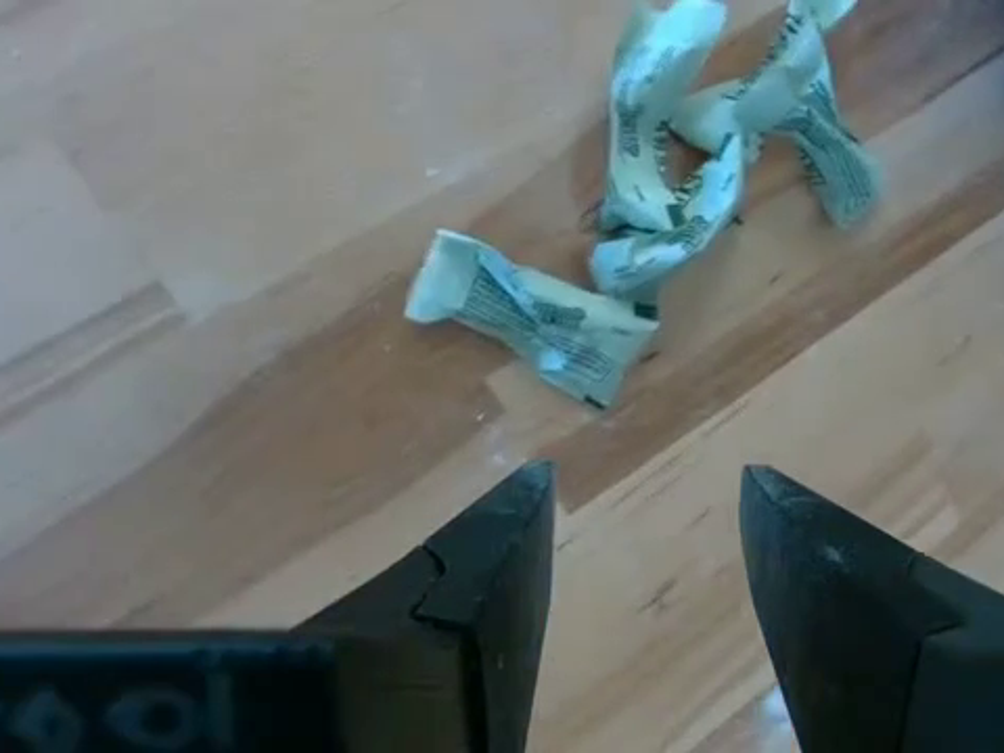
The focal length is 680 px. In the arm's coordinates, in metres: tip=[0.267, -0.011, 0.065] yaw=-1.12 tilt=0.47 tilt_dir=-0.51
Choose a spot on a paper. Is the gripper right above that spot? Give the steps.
Paper: at (574, 331)
Spot straight below the gripper: (531, 435)
Gap right in the picture ≈ 0.008 m
Gap up in the picture ≈ 0.026 m
Picture right, in the arm's axes = (cos(yaw), sin(yaw)) = (cos(-1.12), sin(-1.12)) = (0.436, -0.900)
Picture up, in the arm's axes = (-sin(yaw), cos(yaw)) = (0.900, 0.436)
Move = gap right × picture right + gap up × picture up = 0.008 × (0.436, -0.900) + 0.026 × (0.900, 0.436) = (0.027, 0.004) m
Goal = tip + move = (0.267, -0.011) + (0.027, 0.004) = (0.294, -0.007) m
Length of the move = √(0.027² + 0.004²) = 0.027 m
Lined up (within 0.02 m)? 0.027 ≥ 0.02, so no
